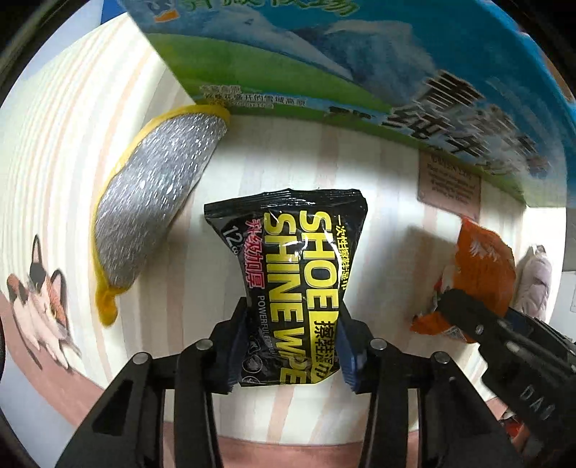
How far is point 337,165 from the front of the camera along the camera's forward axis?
0.409ft

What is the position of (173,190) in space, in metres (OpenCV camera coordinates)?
(-0.066, -0.030, 0.111)

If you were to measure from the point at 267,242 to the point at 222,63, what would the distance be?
85mm

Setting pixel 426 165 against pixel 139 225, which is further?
pixel 426 165

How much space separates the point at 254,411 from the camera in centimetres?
13.3

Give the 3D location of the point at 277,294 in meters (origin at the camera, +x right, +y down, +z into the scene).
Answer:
(-0.005, 0.022, 0.094)

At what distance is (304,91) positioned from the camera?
0.305 ft

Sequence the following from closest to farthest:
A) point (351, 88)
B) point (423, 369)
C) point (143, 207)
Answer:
point (423, 369)
point (351, 88)
point (143, 207)

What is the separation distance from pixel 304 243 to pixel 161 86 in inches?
6.92

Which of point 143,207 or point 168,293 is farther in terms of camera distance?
point 168,293

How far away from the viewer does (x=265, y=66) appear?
0.073 meters

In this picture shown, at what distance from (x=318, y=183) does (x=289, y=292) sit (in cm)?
6.5

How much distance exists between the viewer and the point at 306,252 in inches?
3.74

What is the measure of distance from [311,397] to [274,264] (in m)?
0.114

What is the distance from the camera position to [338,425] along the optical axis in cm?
13.7

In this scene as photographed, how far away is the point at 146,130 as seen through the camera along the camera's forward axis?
0.336 feet

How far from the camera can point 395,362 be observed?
0.200 ft
